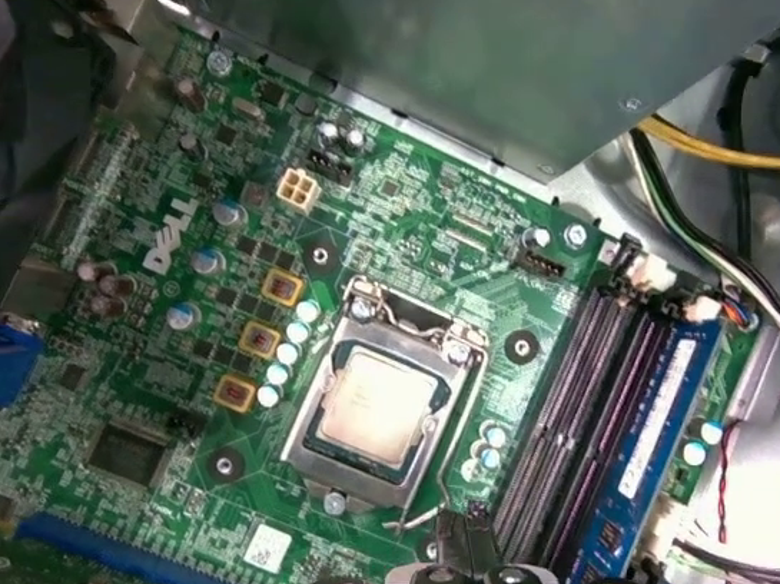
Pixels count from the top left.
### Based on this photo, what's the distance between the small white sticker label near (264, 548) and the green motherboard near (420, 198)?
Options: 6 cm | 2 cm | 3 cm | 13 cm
13 cm

